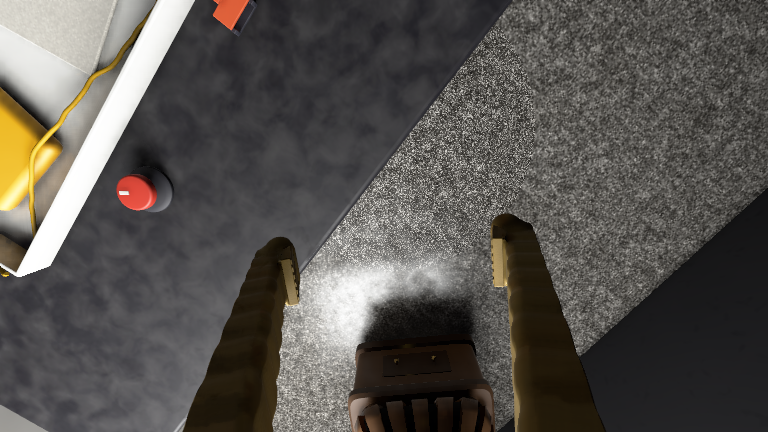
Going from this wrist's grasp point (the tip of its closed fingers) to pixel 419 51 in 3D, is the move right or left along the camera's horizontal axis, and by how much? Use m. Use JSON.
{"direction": "right", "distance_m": 0.046}

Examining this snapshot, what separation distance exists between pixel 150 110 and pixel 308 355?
1.258 metres

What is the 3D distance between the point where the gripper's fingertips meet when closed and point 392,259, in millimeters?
1101

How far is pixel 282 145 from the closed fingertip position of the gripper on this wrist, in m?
0.339

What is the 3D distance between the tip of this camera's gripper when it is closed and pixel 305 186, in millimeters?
315

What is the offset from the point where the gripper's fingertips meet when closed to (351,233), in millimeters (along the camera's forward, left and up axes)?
(1066, 142, -47)

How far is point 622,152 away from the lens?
1192 mm

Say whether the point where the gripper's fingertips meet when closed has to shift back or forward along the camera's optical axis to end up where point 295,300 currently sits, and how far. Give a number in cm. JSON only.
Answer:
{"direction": "back", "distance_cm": 3.2}

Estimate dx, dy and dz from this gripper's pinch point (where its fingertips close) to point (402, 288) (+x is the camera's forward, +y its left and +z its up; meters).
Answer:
(1.119, -0.074, -0.290)

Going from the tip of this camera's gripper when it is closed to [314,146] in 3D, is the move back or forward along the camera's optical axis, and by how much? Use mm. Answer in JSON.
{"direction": "forward", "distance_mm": 260}

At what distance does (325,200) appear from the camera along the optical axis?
51.2 cm

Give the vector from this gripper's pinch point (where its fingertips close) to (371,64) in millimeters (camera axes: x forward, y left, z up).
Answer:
(229, 25, 251)

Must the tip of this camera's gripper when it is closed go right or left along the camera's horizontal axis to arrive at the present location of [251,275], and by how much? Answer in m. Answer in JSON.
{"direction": "left", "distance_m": 0.082}

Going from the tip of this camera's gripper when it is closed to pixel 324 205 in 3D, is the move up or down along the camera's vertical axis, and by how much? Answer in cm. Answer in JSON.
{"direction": "up", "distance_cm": 4.3}

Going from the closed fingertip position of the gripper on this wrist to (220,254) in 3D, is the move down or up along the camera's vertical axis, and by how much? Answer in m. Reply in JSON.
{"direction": "down", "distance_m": 0.041}

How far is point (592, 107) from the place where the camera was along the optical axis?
1157 mm

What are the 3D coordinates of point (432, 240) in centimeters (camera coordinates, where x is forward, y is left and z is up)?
(129.6, -20.3, -10.2)

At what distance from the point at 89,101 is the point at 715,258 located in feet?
6.255

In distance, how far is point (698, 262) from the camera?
4.062ft

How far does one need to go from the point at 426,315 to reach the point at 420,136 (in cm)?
77.2
